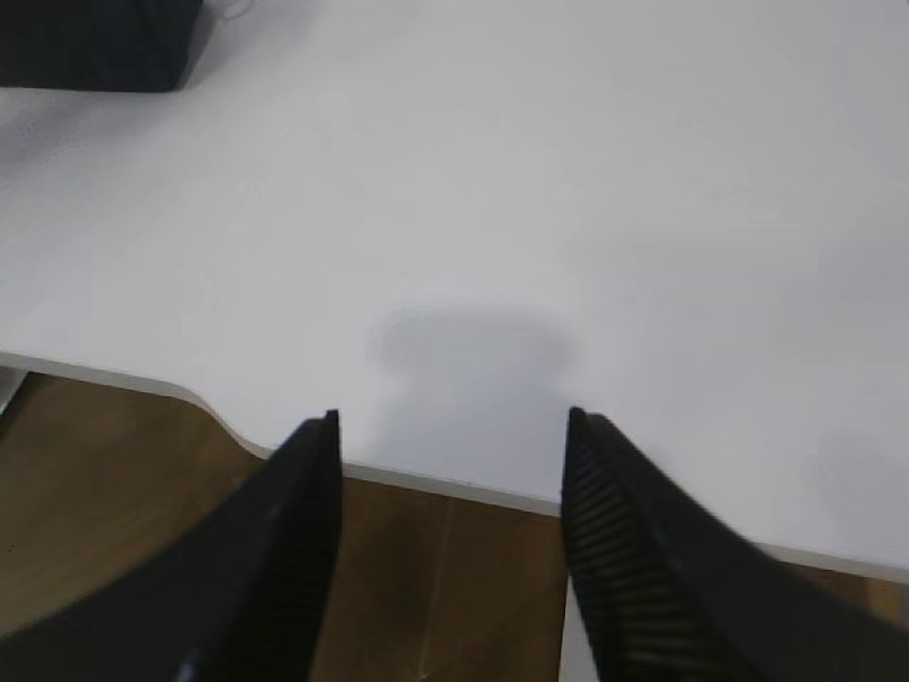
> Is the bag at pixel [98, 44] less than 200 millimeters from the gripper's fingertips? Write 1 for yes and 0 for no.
0
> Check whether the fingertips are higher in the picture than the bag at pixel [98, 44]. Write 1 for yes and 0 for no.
0
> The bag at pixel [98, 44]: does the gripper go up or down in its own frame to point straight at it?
up
